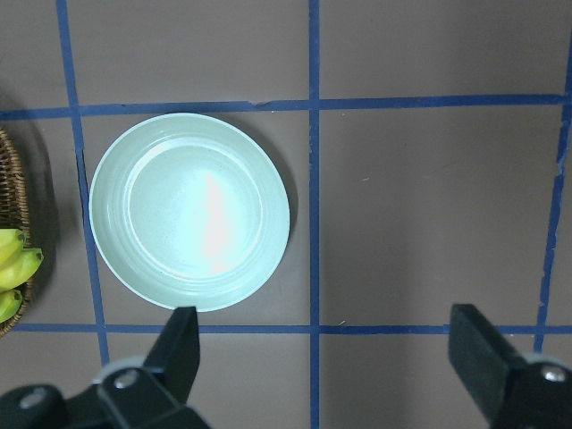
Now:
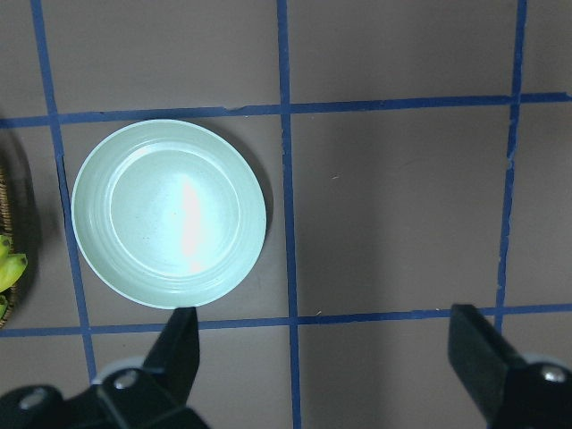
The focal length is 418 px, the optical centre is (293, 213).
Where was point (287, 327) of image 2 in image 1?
[308, 336]
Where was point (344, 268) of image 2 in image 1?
[371, 276]
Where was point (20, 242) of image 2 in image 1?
[37, 236]
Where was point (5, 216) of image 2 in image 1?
[23, 209]
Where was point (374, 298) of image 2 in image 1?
[402, 309]
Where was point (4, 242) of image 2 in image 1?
[19, 236]
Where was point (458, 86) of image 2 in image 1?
[504, 83]
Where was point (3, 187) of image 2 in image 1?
[21, 179]
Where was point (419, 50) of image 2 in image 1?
[462, 43]
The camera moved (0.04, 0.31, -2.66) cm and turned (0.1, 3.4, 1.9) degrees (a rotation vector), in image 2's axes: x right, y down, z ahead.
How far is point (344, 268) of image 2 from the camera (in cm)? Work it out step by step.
Match in image 1: (371, 276)
Lens distortion: small
With the camera's turn undone = (371, 276) rotated by (-0.1, -3.4, -1.9) degrees = (348, 274)
Disparity in y = 274 − 268 = 6 px, too small to triangulate
Depth ≈ 47.6 cm
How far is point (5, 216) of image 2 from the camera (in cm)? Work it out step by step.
Match in image 1: (23, 209)
Lens distortion: small
With the camera's turn undone = (23, 209) rotated by (-0.1, -3.4, -1.9) degrees = (-14, 219)
Disparity in x = -14 − 5 = -19 px
Pixels from centre = -14 − 293 = -307 px
Depth = (focal length × move right − pixels from centre × move ahead) / disparity = (418 × 0.04 − (-307) × (-2.66)) / (-19) = (16.72 − 816.62) / (-19) = -799.9 / (-19) = 42.1 cm
